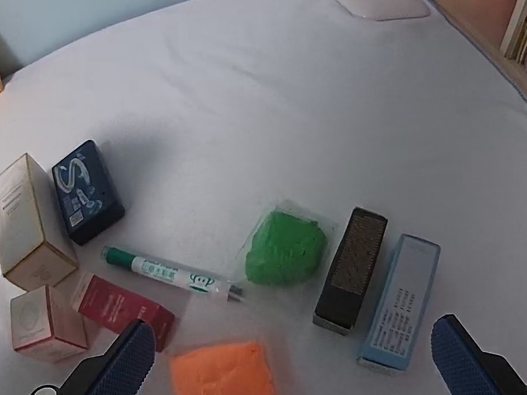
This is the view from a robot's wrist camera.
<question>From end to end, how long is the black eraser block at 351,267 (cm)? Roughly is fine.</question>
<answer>About 8 centimeters.</answer>
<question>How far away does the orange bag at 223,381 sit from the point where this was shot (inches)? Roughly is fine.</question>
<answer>Looks like 7 inches.</answer>
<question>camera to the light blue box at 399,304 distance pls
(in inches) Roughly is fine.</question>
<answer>Roughly 8 inches.</answer>
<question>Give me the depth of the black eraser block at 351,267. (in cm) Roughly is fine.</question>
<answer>Close to 21 centimeters.</answer>
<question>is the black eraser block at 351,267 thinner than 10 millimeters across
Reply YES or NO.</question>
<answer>NO</answer>
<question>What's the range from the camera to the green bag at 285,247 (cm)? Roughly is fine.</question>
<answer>The camera is 23 centimeters from the green bag at 285,247.</answer>
